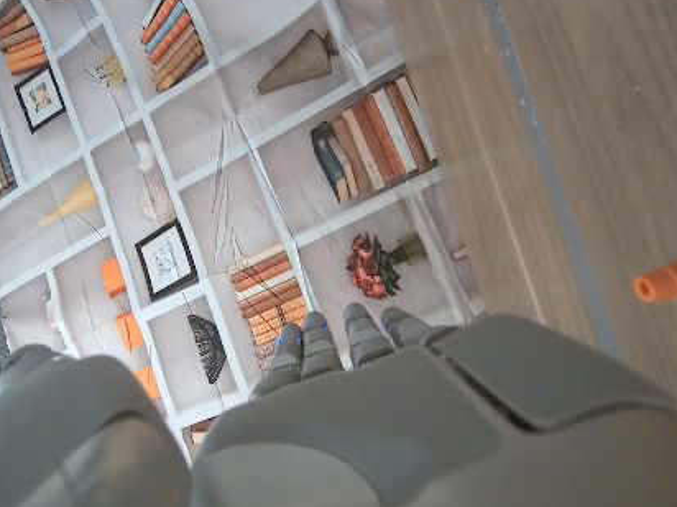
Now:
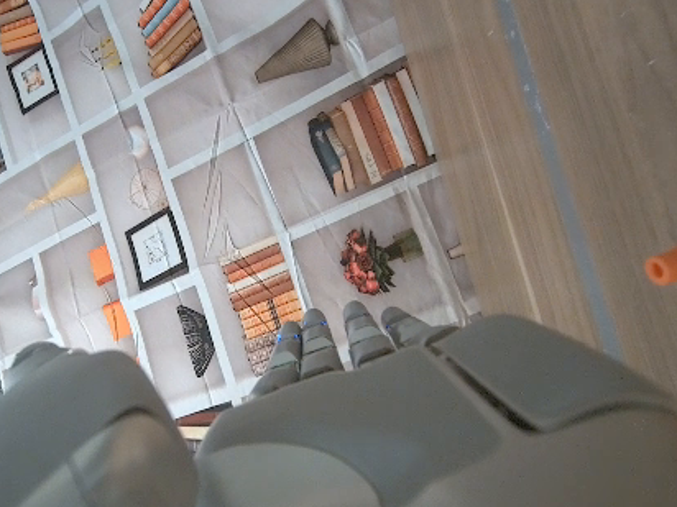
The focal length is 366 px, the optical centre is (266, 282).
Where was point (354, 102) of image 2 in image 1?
[355, 110]
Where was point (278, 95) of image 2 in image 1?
[281, 106]
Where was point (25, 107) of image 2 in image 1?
[34, 125]
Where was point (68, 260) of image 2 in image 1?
[80, 273]
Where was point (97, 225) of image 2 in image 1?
[108, 238]
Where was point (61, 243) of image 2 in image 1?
[73, 257]
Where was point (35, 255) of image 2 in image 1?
[48, 269]
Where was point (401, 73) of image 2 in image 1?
[401, 80]
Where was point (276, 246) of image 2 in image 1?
[283, 254]
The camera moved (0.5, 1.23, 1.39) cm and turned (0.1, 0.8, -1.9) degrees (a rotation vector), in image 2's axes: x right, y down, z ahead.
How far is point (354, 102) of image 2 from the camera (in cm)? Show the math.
In image 1: (355, 110)
Lens distortion: small, but non-square pixels can throw off triangulation
Estimated depth ≈ 56.2 cm
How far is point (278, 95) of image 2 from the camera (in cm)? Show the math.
In image 1: (281, 106)
Lens distortion: small, but non-square pixels can throw off triangulation
Estimated depth ≈ 59.5 cm
